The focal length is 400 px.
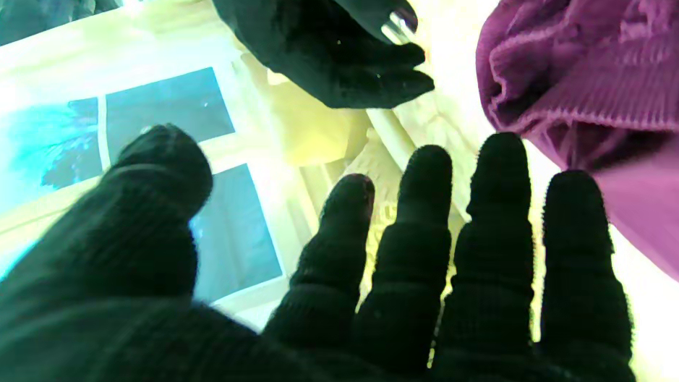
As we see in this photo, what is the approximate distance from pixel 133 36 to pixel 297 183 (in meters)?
0.521

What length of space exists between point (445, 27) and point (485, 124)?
0.114 m

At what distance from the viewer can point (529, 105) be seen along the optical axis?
0.686 feet

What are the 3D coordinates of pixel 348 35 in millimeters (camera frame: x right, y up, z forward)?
(5, 85, 212)

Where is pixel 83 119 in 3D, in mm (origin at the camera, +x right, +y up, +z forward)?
(-483, 137, 774)

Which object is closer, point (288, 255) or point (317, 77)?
point (317, 77)

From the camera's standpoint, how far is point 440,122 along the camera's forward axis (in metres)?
0.544

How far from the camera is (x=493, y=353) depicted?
95mm

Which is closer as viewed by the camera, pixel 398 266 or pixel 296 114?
pixel 398 266

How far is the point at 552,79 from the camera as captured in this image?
20.1 centimetres

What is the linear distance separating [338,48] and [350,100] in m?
0.028

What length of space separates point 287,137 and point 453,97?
353mm

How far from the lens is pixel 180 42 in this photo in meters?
0.857

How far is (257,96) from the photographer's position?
788 mm

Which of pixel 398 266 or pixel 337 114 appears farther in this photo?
pixel 337 114

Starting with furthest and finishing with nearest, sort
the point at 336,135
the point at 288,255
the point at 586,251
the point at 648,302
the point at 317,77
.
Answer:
the point at 336,135 > the point at 288,255 > the point at 648,302 > the point at 317,77 > the point at 586,251

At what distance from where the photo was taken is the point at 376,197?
2.357 ft

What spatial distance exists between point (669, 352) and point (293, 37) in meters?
0.333

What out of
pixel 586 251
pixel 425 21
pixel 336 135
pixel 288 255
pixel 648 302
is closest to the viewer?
pixel 586 251

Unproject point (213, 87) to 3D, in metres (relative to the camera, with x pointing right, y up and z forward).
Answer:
(-0.249, 0.206, 0.800)

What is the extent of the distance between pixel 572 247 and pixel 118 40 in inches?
38.73

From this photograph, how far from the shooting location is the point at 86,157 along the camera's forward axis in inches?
28.67

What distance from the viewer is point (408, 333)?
0.355ft
